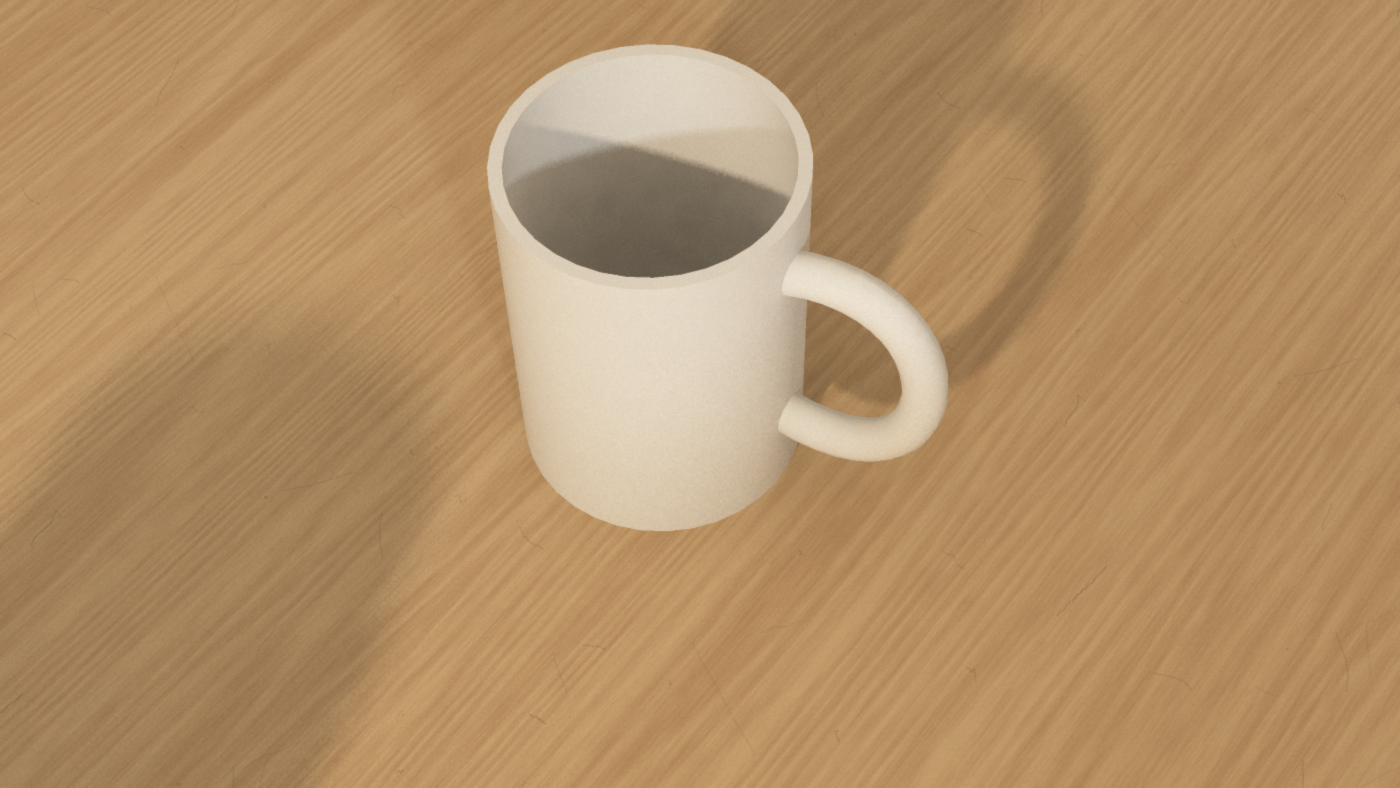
How far into the scene is the mug near (x=695, y=348), counting from the camera, in millimeters? A rough figure will do.
Answer:
420 millimetres
How far into the scene is the surface at (x=712, y=143), counting from the camera, in millimeters? A rough figure will do.
Answer:
458 millimetres
How far into the scene is the surface at (x=547, y=386), counting from the camera, in millimeters? A rough figure will do.
Answer:
446 millimetres
How far into the scene is the surface at (x=929, y=422), counting from the camera, in millimeters? A rough figure will do.
Answer:
436 millimetres
How far into the scene is the surface at (x=621, y=389), counting from the camera, in millimeters? A rough figure will do.
Answer:
431 millimetres
How far into the scene is the surface at (x=920, y=309), counting from the camera, in millimeters? A rough figure will do.
Answer:
513 millimetres
